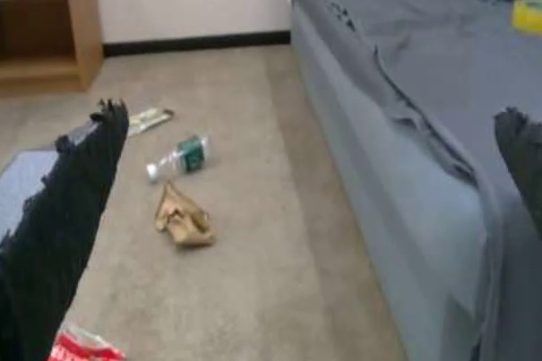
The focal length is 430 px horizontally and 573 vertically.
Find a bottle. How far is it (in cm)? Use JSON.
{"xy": [189, 158], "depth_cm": 115.6}
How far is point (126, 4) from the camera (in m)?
1.850
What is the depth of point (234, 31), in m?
1.938
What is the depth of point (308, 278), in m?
0.870
